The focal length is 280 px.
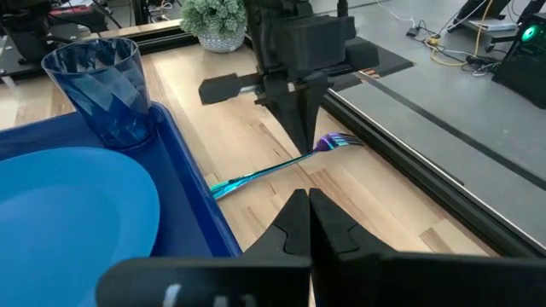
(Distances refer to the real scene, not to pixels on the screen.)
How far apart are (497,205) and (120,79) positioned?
160.7cm

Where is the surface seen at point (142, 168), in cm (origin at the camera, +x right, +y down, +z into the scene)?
(-13.8, 1.2, 29.0)

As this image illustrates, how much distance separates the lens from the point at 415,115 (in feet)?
6.008

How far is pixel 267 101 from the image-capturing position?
0.279m

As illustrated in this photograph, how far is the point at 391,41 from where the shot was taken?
2.752 metres

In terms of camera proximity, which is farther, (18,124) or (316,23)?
(18,124)

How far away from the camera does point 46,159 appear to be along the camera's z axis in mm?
304

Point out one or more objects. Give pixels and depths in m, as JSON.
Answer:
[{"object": "small green plant", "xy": [217, 17], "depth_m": 0.469}, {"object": "black frame rail", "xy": [409, 170], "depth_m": 0.306}]

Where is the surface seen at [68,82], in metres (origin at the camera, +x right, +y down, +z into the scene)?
(-0.194, -0.071, 0.260)

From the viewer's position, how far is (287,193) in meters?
0.293

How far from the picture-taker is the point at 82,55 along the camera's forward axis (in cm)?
31.2

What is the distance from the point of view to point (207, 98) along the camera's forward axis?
250 millimetres

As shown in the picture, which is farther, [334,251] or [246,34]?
[246,34]

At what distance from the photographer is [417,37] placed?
9.213ft

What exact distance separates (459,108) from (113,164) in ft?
7.084

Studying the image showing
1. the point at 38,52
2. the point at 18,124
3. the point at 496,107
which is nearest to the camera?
the point at 18,124

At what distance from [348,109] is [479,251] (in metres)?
0.223

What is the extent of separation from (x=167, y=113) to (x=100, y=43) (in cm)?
10.6
